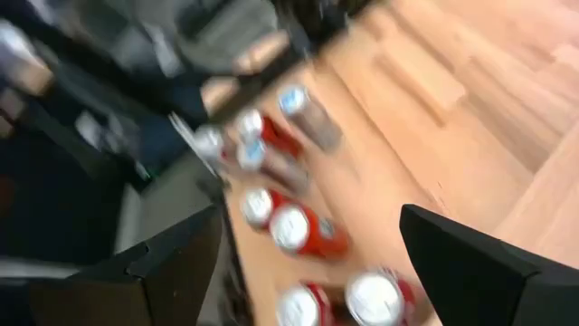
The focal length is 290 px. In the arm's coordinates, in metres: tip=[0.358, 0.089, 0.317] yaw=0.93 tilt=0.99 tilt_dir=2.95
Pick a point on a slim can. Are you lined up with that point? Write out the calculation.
Slim can: pixel (260, 158)
Where the gripper would land, going straight down: (446, 288)
Error right in the image ≈ -0.190 m
Error up in the image ≈ 0.176 m
Image right, in the arm's axes = (cos(yaw), sin(yaw)) = (cos(0.93), sin(0.93)) = (0.598, 0.802)
Image up, in the arm's axes = (-sin(yaw), cos(yaw)) = (-0.802, 0.598)
Move = error right * image right + error up * image up = -0.190 * (0.598, 0.802) + 0.176 * (-0.802, 0.598) = (-0.255, -0.047) m
Target = tip + move = (0.358, 0.089) + (-0.255, -0.047) = (0.103, 0.042) m
Distance to move = sqrt((-0.255)^2 + (-0.047)^2) = 0.259 m
Lined up (within 0.02 m)? 0.259 >= 0.02, so no
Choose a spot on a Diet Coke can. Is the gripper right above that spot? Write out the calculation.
Diet Coke can: pixel (262, 200)
Where the gripper would land, going straight down: (446, 288)
Error right in the image ≈ -0.190 m
Error up in the image ≈ 0.113 m
Image right, in the arm's axes = (cos(yaw), sin(yaw)) = (cos(0.93), sin(0.93)) = (0.598, 0.802)
Image up, in the arm's axes = (-sin(yaw), cos(yaw)) = (-0.802, 0.598)
Move = error right * image right + error up * image up = -0.190 * (0.598, 0.802) + 0.113 * (-0.802, 0.598) = (-0.204, -0.085) m
Target = tip + move = (0.358, 0.089) + (-0.204, -0.085) = (0.154, 0.004) m
Distance to move = sqrt((-0.204)^2 + (-0.085)^2) = 0.221 m
Lined up (within 0.02 m)? 0.221 >= 0.02, so no
